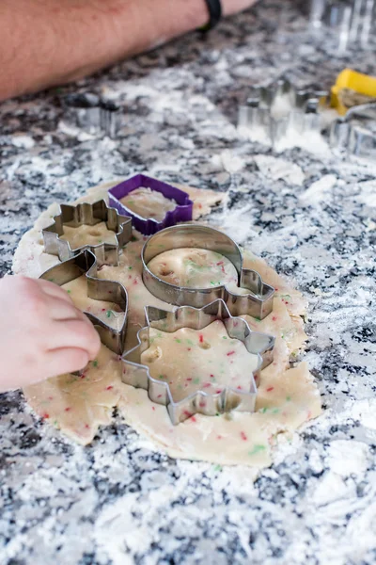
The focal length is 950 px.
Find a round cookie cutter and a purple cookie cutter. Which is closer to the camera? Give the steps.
Round cookie cutter: pixel (206, 295), depth ≈ 59.6 cm
Purple cookie cutter: pixel (158, 187), depth ≈ 71.9 cm
Comparison: 59.6 < 71.9
Closer: round cookie cutter
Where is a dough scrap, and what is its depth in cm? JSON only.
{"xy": [134, 403], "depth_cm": 55.1}
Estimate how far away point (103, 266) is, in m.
0.646
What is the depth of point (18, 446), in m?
0.532
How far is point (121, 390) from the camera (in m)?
0.557
